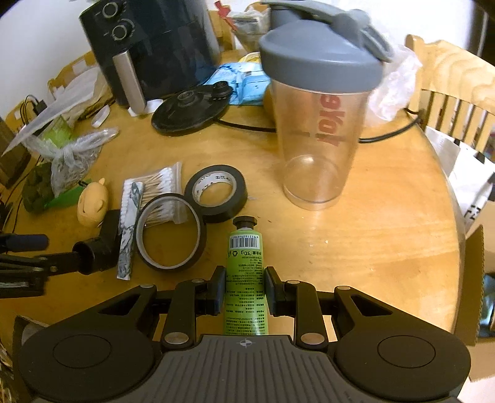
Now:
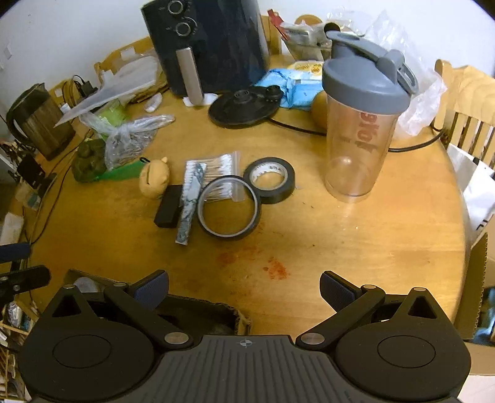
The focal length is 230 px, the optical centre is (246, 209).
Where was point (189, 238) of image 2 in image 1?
[131, 271]
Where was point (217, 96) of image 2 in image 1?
[162, 102]
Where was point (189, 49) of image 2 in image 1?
[125, 53]
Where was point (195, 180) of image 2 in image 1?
[131, 203]
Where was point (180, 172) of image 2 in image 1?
[120, 193]
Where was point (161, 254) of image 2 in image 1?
[105, 291]
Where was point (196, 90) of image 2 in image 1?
[137, 97]
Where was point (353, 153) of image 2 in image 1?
[315, 149]
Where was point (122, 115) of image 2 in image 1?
[67, 134]
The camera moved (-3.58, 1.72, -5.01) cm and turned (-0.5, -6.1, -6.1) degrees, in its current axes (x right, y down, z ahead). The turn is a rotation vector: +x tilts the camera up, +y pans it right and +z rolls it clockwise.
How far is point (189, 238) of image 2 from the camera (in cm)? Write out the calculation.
Match in image 1: (131, 271)
Lens distortion: too large to triangulate
Depth ≈ 29.2 cm
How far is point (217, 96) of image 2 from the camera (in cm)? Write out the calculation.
Match in image 1: (162, 102)
Lens distortion: too large to triangulate
Depth ≈ 47.2 cm
